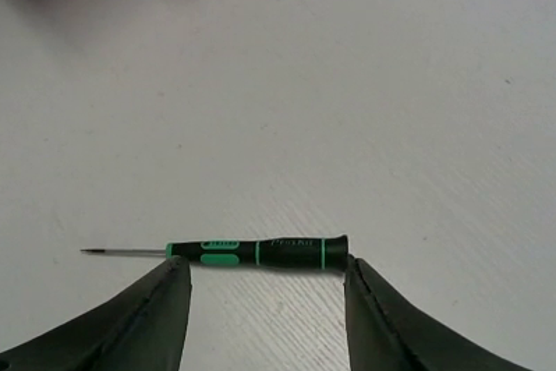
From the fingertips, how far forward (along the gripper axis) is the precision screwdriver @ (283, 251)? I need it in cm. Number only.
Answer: 8.6
